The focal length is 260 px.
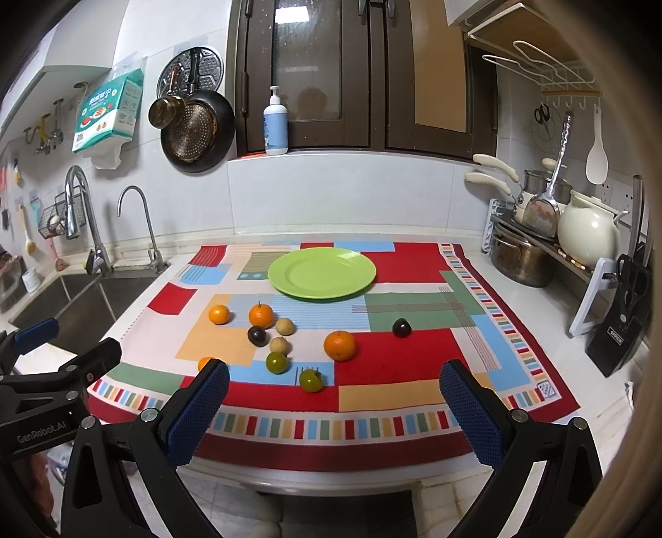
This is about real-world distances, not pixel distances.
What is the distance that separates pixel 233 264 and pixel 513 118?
0.866 meters

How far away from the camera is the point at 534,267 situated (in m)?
0.467

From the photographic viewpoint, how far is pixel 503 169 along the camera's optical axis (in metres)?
0.473

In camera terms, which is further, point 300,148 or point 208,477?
point 300,148

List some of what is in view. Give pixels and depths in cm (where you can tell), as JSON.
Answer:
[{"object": "white kettle", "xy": [587, 232]}, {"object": "empty green plate", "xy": [322, 272], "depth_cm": 53.6}, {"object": "colourful cloth", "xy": [405, 352], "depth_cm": 34.0}, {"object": "knife block", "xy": [620, 327]}]

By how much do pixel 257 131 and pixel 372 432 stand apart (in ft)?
2.307

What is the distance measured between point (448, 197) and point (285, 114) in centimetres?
47.1

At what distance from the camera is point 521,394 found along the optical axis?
250mm

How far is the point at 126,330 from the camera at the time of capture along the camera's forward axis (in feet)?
1.100

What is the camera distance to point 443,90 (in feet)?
1.680

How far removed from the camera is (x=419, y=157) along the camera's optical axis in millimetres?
567

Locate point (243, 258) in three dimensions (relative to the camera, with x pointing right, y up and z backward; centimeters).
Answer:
(-22.9, 6.7, -61.0)

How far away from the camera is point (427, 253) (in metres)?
0.617

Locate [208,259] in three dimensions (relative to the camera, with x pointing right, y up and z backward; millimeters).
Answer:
(-327, 65, -601)

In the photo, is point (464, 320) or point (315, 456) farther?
point (464, 320)

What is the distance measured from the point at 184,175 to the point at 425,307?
0.672 meters

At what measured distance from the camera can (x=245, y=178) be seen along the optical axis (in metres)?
0.577

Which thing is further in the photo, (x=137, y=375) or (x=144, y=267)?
(x=144, y=267)
